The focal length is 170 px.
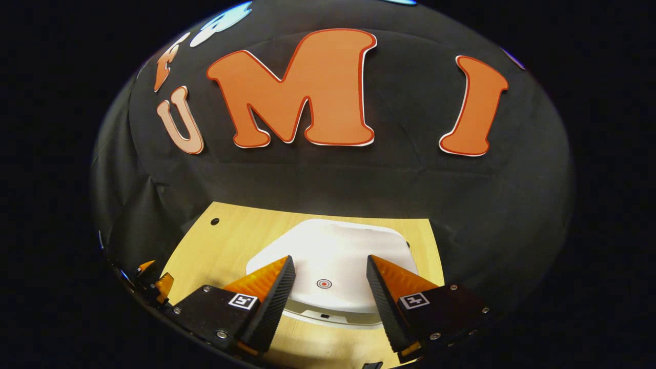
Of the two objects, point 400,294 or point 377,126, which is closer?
point 400,294

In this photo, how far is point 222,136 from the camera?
356 mm

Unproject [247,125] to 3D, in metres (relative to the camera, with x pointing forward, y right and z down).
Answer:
(0.318, -0.188, -0.169)

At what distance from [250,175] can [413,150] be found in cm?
47.1

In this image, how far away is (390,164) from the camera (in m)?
0.36

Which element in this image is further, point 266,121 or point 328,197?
point 328,197

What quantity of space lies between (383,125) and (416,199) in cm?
28.9

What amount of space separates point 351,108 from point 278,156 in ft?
0.74

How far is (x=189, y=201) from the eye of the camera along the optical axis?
640mm

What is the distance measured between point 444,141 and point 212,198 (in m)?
0.99

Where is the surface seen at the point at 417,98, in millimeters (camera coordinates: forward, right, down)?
(216, 156, -184)

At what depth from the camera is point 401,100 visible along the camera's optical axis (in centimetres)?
22.9

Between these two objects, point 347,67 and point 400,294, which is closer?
point 400,294

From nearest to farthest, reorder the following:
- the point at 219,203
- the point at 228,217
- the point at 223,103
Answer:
the point at 223,103 < the point at 228,217 < the point at 219,203

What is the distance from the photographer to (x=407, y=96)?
0.721ft

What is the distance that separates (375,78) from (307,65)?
11.7 cm

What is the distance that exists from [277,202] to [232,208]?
301 mm

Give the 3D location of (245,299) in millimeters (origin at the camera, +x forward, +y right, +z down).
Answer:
(63, -46, 69)

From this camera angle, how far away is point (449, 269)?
19.84 inches

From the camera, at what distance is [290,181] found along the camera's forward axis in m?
0.48

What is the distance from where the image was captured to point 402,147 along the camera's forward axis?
31.5cm

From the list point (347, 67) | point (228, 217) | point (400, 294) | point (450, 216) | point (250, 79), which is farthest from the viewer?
point (228, 217)

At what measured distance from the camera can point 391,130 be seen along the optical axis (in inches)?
11.29
